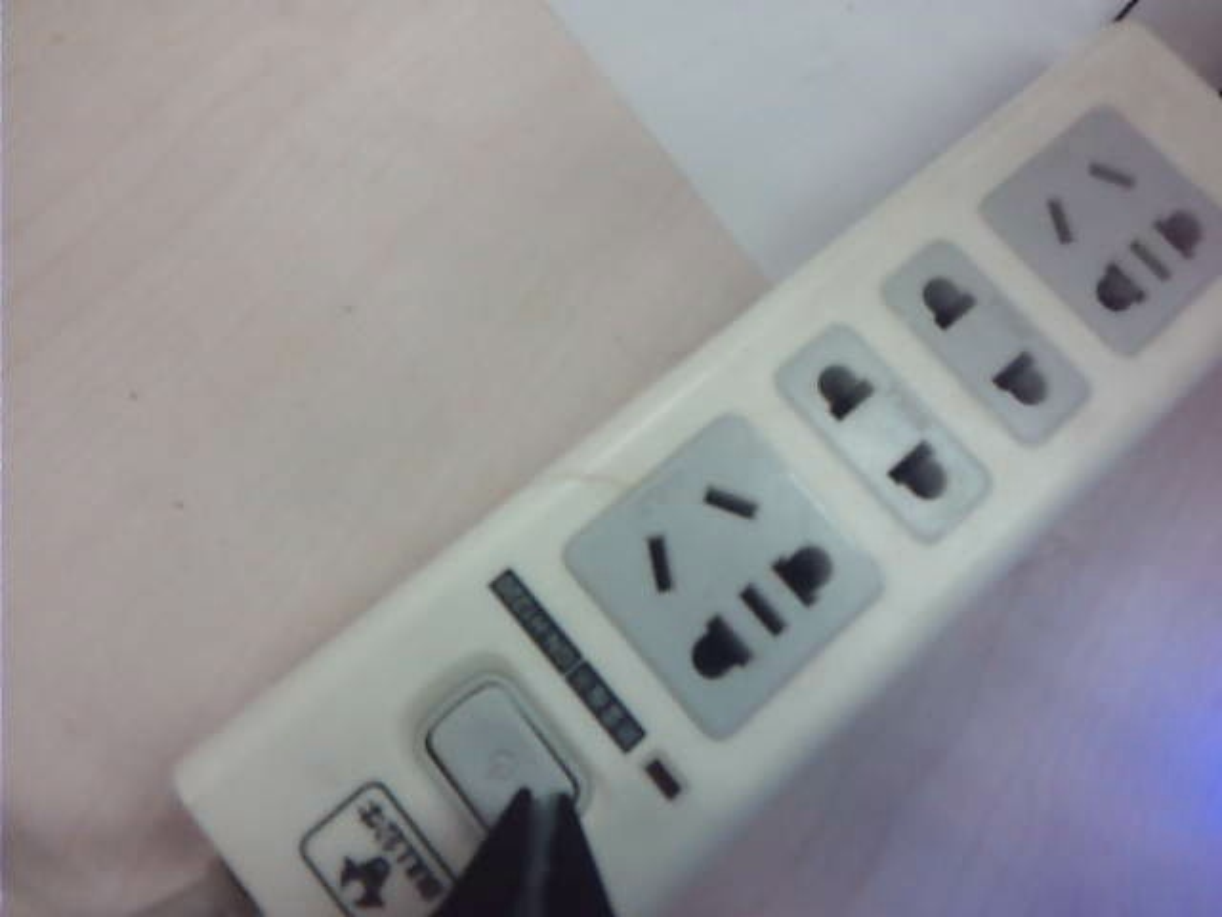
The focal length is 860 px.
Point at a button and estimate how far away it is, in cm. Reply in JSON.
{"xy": [485, 744], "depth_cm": 11.3}
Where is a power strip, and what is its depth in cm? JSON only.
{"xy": [655, 631], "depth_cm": 12.0}
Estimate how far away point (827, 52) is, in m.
0.188
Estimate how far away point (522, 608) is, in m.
0.119
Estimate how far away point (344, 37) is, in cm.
17.8
